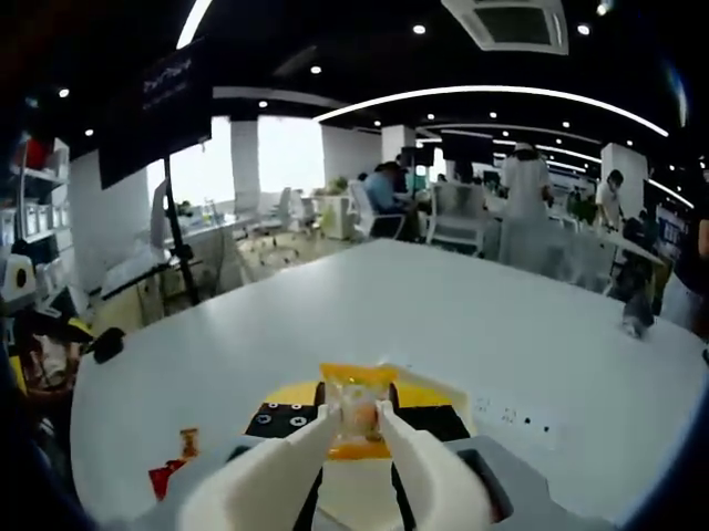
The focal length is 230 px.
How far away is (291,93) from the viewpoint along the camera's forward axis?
10.312 feet

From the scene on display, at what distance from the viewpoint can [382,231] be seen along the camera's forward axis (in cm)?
219.0

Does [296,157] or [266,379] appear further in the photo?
[296,157]

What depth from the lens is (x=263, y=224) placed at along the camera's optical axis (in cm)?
305.0

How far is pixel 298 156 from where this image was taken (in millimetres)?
4759

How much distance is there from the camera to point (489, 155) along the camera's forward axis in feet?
6.67

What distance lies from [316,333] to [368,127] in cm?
664.8

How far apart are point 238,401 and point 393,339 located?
0.885 ft

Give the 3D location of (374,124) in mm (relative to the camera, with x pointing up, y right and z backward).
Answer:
(4172, 451, -5577)

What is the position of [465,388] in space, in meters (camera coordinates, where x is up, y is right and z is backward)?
(-0.160, 0.149, -0.275)

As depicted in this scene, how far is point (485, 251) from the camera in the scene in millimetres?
1767

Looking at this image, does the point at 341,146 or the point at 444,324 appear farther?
the point at 341,146

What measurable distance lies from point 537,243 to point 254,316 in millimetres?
927

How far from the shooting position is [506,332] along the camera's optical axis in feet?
1.24

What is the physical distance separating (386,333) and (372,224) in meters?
1.84

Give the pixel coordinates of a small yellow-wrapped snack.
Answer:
[357, 404]

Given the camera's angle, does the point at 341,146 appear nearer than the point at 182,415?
No

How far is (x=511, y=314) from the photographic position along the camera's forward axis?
0.43m
